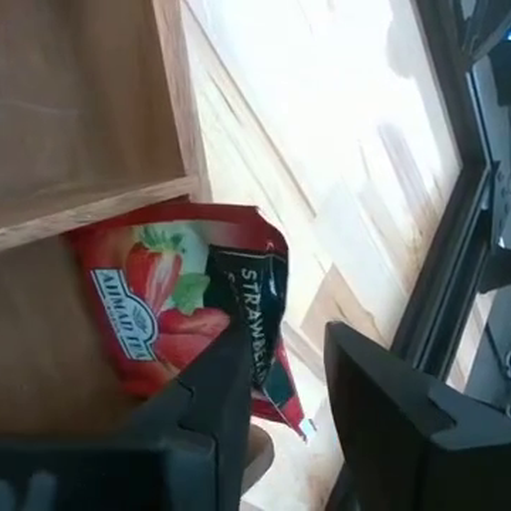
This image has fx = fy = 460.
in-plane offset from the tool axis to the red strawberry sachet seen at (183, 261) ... 26 millimetres to the left, then 13 millimetres up
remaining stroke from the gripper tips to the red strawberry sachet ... 15 millimetres
